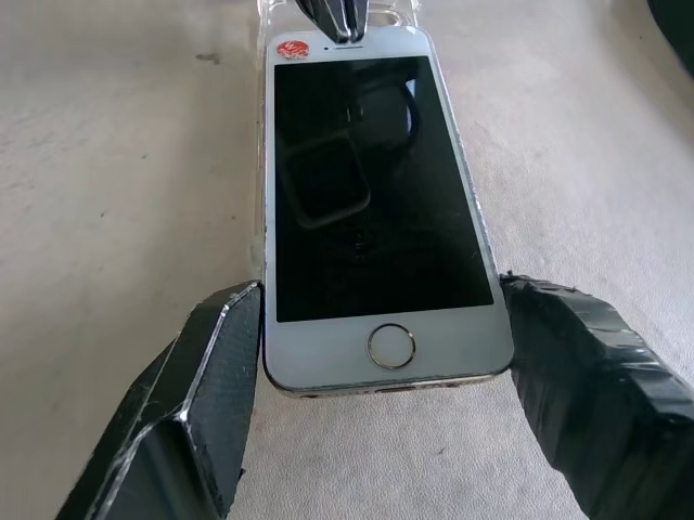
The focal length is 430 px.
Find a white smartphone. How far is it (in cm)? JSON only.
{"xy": [384, 300], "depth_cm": 9.8}
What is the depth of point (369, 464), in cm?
10.2
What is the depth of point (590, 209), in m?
0.14
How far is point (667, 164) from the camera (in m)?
0.15
